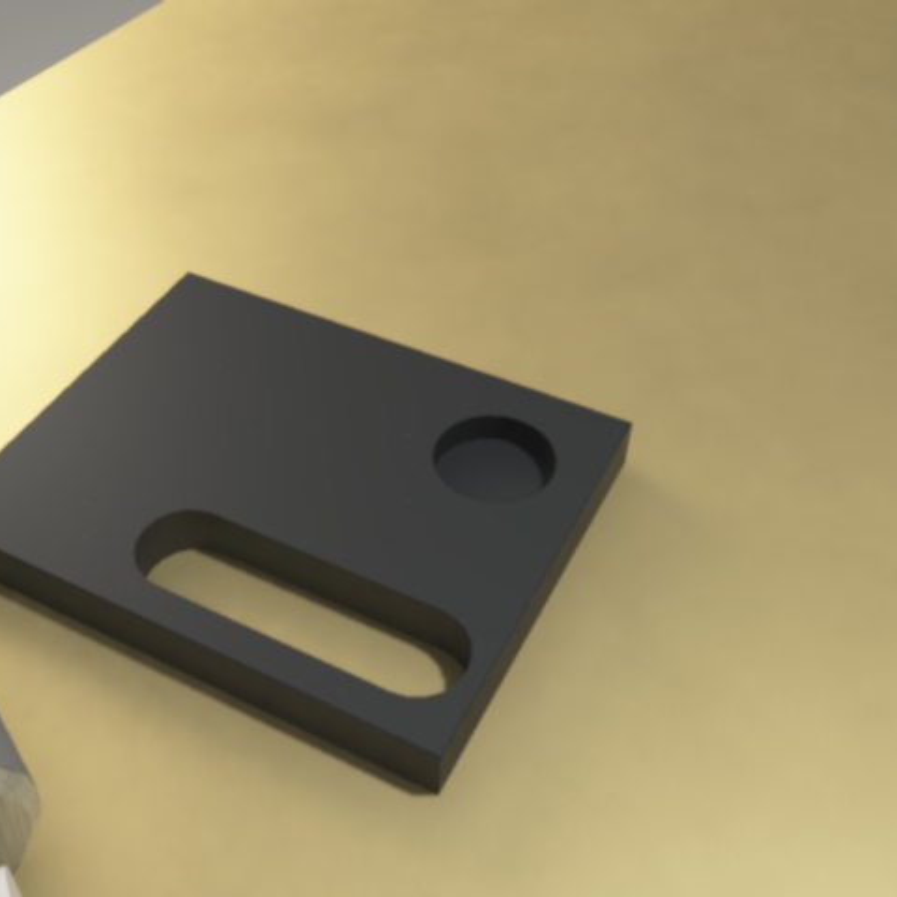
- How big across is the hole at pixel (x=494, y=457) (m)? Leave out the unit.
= 0.037
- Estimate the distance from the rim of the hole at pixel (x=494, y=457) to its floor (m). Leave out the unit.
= 0.010
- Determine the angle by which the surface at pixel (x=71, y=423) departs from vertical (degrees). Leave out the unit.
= 90
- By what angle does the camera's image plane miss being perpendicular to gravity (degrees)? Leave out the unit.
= 45
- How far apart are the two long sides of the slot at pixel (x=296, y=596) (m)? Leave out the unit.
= 0.029
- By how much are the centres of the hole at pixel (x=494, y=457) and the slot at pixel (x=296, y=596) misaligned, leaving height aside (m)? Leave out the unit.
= 0.076
